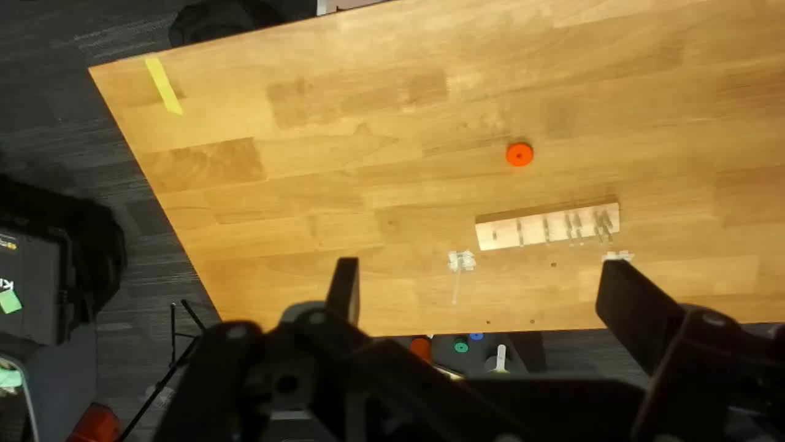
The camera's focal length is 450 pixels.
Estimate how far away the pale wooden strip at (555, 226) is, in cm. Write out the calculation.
True size ≈ 21.9 cm
Endpoints: (476, 232), (620, 222)
Size in pixels = √((620 − 476)² + (232 − 222)²) = 144 px
Depth = focal length × true size ÷ size in pixels = 450 × 21.9 ÷ 144 = 68.4 cm
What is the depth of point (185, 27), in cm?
118.1
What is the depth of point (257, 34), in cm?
63.9
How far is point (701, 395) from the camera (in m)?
0.082
